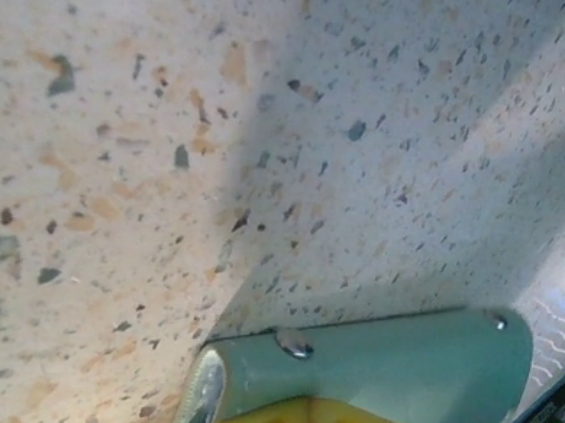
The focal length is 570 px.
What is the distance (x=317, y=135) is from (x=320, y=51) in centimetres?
1.2

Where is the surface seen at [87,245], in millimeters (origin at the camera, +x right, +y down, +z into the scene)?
(-21, 4, 61)

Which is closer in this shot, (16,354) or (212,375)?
(16,354)

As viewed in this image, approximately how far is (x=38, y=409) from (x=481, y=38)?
0.289 ft

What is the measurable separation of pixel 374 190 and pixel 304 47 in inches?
1.35

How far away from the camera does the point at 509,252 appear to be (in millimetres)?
166

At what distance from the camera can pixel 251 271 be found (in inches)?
3.29

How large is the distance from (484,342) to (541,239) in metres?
0.058

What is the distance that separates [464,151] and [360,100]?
0.132 feet

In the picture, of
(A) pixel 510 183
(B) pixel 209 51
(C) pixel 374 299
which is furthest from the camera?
(A) pixel 510 183

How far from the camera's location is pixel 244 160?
0.071 metres

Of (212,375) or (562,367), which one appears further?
(562,367)

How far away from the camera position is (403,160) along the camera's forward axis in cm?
9.8

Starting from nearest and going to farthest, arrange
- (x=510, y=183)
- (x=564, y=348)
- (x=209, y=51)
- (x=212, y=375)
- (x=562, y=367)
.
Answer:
1. (x=209, y=51)
2. (x=212, y=375)
3. (x=510, y=183)
4. (x=564, y=348)
5. (x=562, y=367)

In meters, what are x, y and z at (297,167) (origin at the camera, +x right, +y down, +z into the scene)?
(0.002, -0.006, 0.079)

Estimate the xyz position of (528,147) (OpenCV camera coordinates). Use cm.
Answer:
(5.9, -1.6, 13.5)

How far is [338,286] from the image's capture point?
0.103m

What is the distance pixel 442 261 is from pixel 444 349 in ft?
0.068

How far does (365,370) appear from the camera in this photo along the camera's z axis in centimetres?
10.3

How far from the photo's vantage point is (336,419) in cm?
8.1

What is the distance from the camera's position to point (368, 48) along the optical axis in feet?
0.254

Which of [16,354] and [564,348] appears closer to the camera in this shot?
[16,354]

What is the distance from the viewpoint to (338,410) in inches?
3.26
